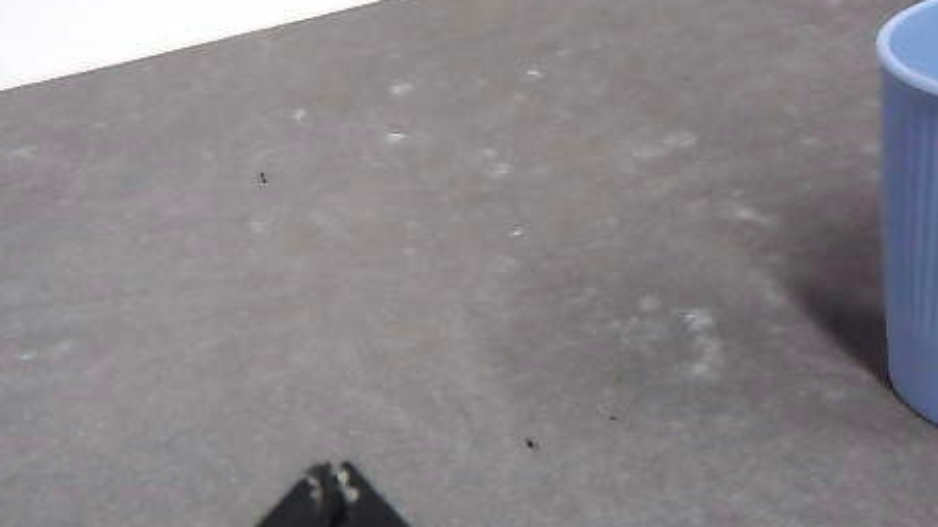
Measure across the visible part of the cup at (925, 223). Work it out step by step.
Actual size ≈ 11.6 cm
Endpoints: (925, 1), (925, 414)
Apparent size = 414 − 1 = 413 px
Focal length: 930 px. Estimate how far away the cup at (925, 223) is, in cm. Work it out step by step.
Depth = focal length × actual size / apparent size = 930 × 11.6 / 413 = 26.1 cm
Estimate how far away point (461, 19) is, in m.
0.661
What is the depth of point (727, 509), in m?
0.262
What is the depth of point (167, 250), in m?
0.458
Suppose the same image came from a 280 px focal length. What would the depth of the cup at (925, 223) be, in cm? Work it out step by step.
Depth = focal length × actual size / apparent size = 280 × 11.6 / 413 = 7.9 cm
